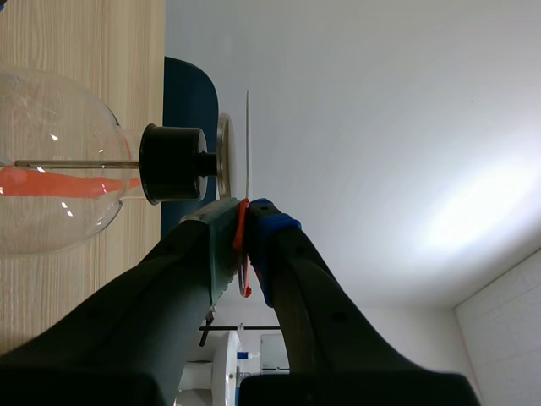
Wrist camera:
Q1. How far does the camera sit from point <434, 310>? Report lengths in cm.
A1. 252.1

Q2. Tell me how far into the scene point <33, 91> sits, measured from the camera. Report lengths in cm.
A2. 14.4

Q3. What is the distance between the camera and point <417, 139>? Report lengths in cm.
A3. 121.0

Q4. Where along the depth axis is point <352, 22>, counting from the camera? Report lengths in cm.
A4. 88.8

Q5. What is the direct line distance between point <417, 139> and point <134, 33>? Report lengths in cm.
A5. 105.0

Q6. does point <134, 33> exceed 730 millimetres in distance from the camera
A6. no

